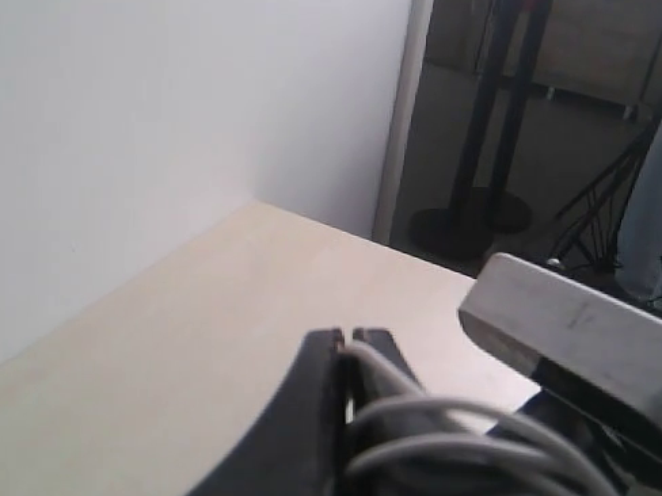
Query: Of the two, the spot at pixel x=543, y=15 and the spot at pixel x=307, y=389, which one is farther back?
Result: spot at pixel x=543, y=15
Query: How much farther off is the spot at pixel x=437, y=233 than the spot at pixel x=338, y=121, in cm?
Result: 127.5
Query: The spot at pixel x=455, y=136 and the spot at pixel x=54, y=317: which of them is farther from the lens?
Result: spot at pixel x=455, y=136
Query: Can you estimate how far the spot at pixel x=455, y=136 is from the spot at pixel x=338, y=121, in cm?
Result: 230.4
Query: Find the distance between the spot at pixel x=345, y=365 and the camera. Report lengths in cm.
Result: 10.3
